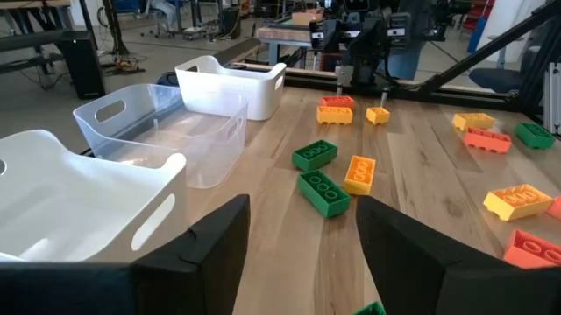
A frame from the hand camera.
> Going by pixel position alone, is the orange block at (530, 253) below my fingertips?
yes
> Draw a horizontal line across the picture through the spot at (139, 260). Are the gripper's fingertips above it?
yes
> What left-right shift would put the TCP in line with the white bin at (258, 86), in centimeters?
left 5.5cm
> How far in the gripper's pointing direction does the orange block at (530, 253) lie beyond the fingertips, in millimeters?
roughly 120mm
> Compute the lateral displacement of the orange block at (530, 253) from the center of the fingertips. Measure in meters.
right 0.220m
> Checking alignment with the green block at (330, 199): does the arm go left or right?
right
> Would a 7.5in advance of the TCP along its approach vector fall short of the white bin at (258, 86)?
yes
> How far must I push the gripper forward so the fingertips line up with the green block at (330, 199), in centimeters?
roughly 18.6cm
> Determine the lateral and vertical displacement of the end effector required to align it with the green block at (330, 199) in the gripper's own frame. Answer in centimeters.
right 4.2cm and down 9.4cm
